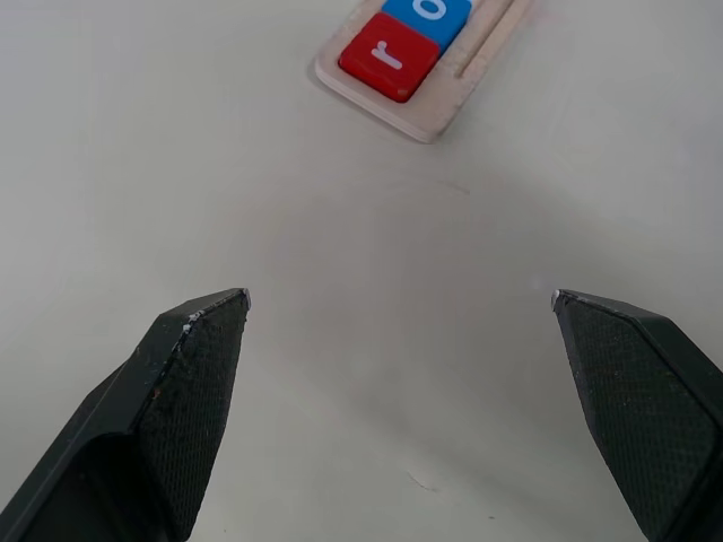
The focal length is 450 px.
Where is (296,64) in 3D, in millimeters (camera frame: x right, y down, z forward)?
(-26, -82, 174)

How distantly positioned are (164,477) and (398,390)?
88 millimetres

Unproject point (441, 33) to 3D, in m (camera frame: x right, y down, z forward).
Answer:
(0.033, -0.100, 0.184)

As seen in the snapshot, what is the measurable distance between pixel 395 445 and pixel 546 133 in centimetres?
13.4

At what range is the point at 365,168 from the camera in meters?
0.16

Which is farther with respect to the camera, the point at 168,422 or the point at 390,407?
the point at 390,407

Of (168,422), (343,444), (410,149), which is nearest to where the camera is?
(168,422)

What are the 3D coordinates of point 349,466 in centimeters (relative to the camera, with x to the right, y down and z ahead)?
(-0.3, 5.7, 13.0)

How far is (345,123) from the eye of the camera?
0.551 feet

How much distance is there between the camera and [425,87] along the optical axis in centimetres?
17.9

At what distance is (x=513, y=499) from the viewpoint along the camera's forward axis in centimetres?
12.9

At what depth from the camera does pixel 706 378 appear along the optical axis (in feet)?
0.20

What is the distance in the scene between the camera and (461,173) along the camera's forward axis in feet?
0.55

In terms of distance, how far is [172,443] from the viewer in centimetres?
6.4

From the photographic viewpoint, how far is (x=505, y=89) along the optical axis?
18.4 centimetres

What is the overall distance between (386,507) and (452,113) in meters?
0.14

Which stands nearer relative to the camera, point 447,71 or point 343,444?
point 343,444

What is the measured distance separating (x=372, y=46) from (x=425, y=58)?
0.02 meters

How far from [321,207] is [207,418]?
0.308 ft

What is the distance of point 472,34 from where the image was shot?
0.621 feet

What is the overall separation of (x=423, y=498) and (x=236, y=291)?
85 mm

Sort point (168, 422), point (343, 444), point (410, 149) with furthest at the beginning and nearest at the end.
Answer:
1. point (410, 149)
2. point (343, 444)
3. point (168, 422)

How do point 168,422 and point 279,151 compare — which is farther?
point 279,151
